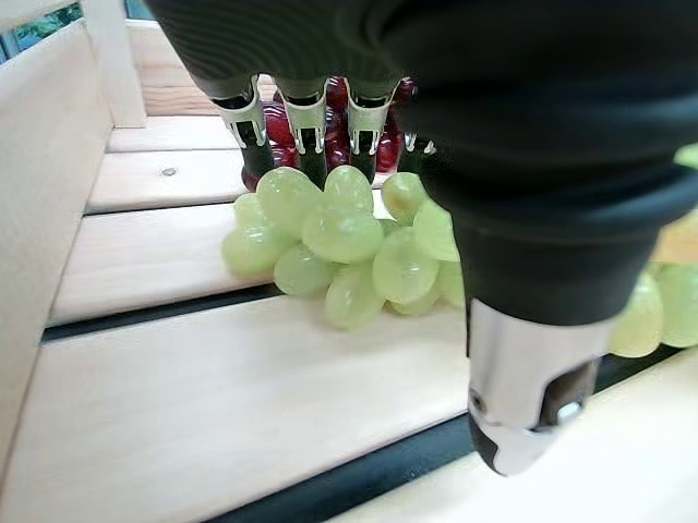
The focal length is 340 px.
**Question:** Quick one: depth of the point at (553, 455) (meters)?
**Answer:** 0.108 m from the camera.

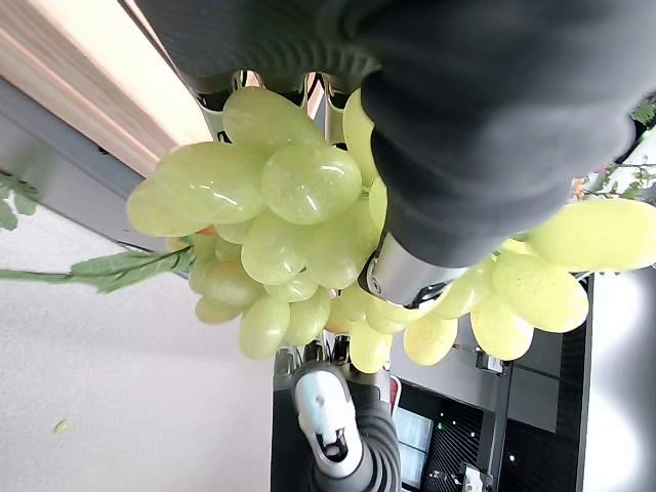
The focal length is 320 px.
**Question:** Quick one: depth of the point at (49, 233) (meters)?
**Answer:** 0.588 m from the camera.

